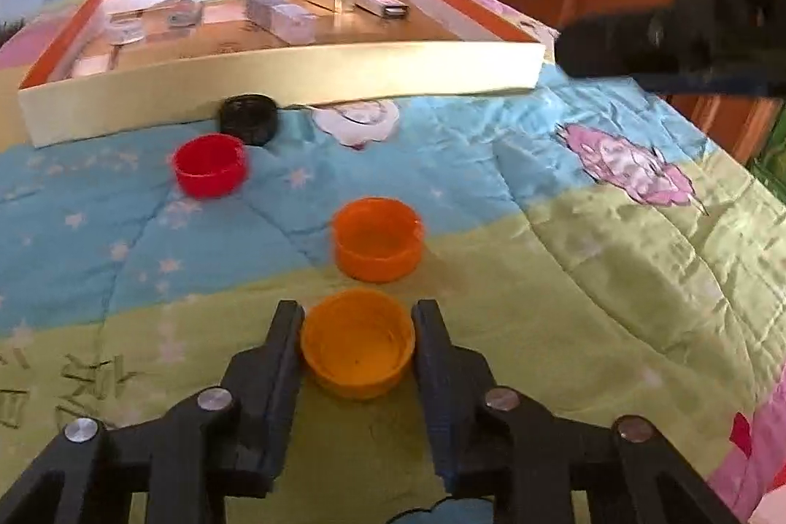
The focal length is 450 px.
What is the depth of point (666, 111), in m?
0.285
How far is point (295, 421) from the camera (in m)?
0.105
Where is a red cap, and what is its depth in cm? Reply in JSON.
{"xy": [209, 166], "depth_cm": 17.8}
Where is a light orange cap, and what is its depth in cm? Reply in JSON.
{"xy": [357, 345], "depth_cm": 11.5}
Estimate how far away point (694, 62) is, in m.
0.075
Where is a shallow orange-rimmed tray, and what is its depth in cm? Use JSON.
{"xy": [292, 97], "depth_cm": 22.1}
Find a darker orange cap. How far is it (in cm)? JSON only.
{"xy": [379, 239], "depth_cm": 15.1}
